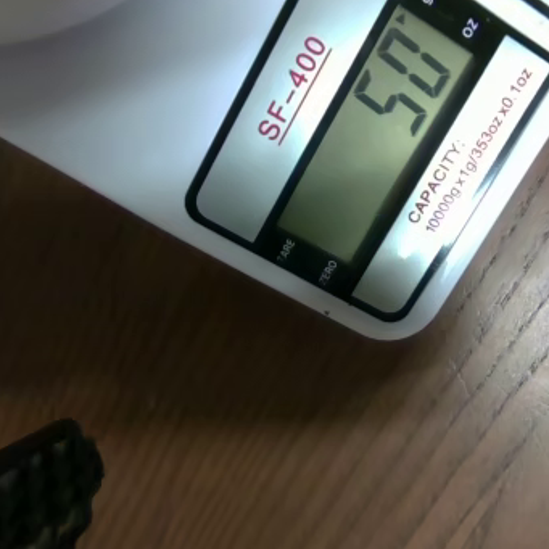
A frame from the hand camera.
Given the wrist camera frame, should the end effector be moved up or down to point directly at the display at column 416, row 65? up
Gripper needs to face the scale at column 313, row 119. What's the shift across and up/down in centimetres? Roughly is fine. 1 cm left, then 5 cm up
In this wrist-cam shot, is the display on the left or the right side of the fingers? right
